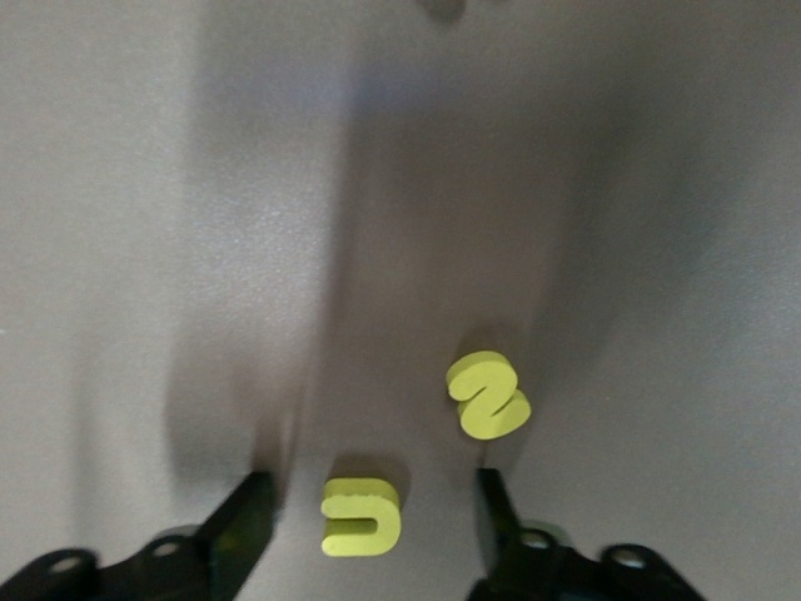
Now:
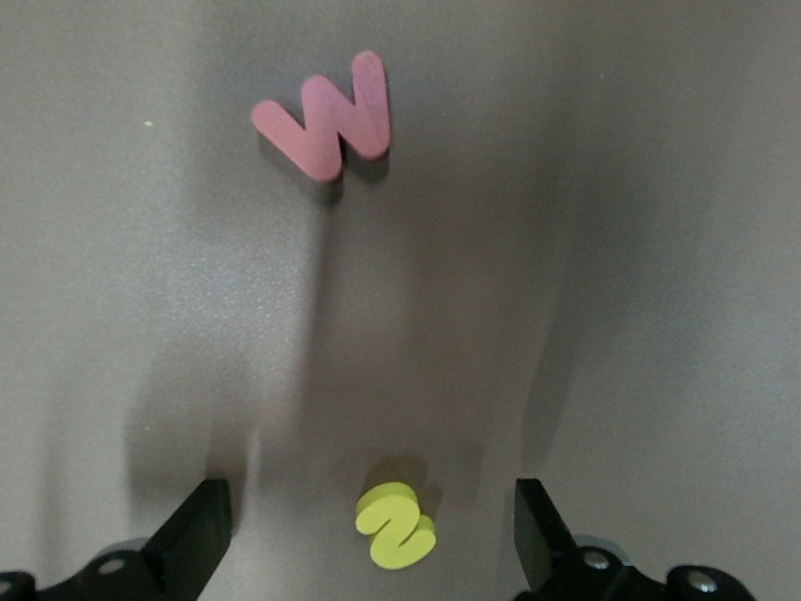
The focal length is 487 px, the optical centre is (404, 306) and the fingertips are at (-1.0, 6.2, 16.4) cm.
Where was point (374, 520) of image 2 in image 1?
[469, 386]
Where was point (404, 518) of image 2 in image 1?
[501, 387]
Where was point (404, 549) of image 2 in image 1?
[497, 419]
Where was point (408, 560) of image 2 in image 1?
[501, 430]
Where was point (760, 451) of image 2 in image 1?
out of view
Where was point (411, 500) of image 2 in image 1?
[508, 367]
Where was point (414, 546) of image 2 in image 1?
[508, 416]
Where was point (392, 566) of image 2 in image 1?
[483, 436]
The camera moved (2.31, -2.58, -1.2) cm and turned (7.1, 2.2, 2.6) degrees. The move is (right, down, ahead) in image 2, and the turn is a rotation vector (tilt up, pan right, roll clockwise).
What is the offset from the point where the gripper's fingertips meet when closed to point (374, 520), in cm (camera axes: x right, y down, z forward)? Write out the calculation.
Same point in image 1: (469, 386)
Lens distortion: small
With the camera's turn undone = (469, 386) rotated by (-7.1, -2.2, -2.6) degrees = (457, 446)
Parallax in x = 457 - 374 = 83 px
Pixels from centre = 457 - 404 = 53 px
Depth = (focal length * move right - pixels from centre * move ahead) / parallax = (487 * 2.31 - 53 * (-1.2)) / 83 = (1124.97 - (-63.6)) / 83 = 1188.57 / 83 = 14.3 cm
Right of the camera = (x - centre x) * depth / focal length = (374 - 404) * 14.3 / 487 = -0.9 cm
Down from the camera = (y - centre y) * depth / focal length = (520 - 306) * 14.3 / 487 = 6.3 cm
Offset = (right, down, depth) - fingertips = (-0.9, 6.3, 14.3) - (-1.0, 6.2, 16.4) = (0.1, 0.1, -2.1) cm
If I closed now, would that point be between the fingertips? yes
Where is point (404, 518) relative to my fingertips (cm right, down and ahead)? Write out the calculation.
Same point in image 1: (501, 387)
Lens distortion: small
With the camera's turn undone = (501, 387) rotated by (-7.1, -2.2, -2.6) degrees = (489, 446)
Parallax in x = 489 - 404 = 85 px
Pixels from centre = 489 - 404 = 85 px
Depth = (focal length * move right - pixels from centre * move ahead) / parallax = (487 * 2.31 - 85 * (-1.2)) / 85 = (1124.97 - (-102)) / 85 = 1226.97 / 85 = 14.4 cm
Right of the camera = (x - centre x) * depth / focal length = (404 - 404) * 14.4 / 487 = 0.0 cm
Down from the camera = (y - centre y) * depth / focal length = (518 - 306) * 14.4 / 487 = 6.3 cm
Offset = (right, down, depth) - fingertips = (0.0, 6.3, 14.4) - (-1.0, 6.2, 16.4) = (1.0, 0.1, -2.0) cm
If I closed now, would that point be between the fingertips? yes
